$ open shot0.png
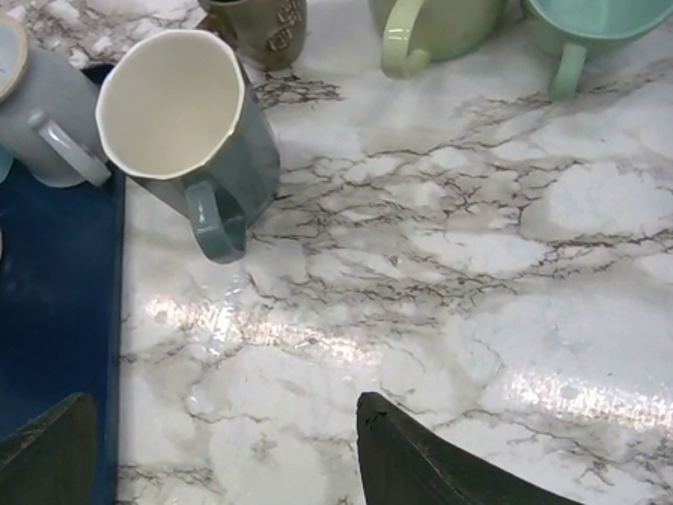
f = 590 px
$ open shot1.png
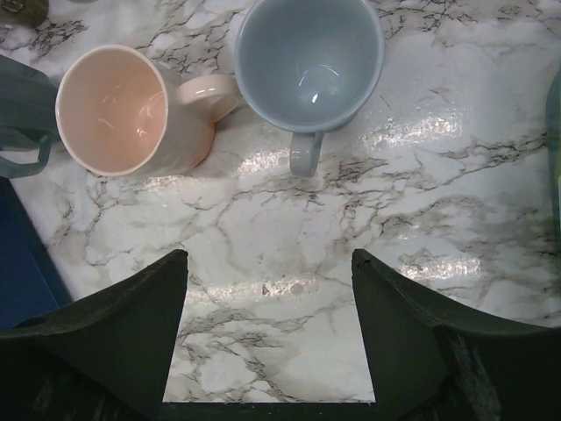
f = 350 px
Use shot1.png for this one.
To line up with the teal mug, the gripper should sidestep left.
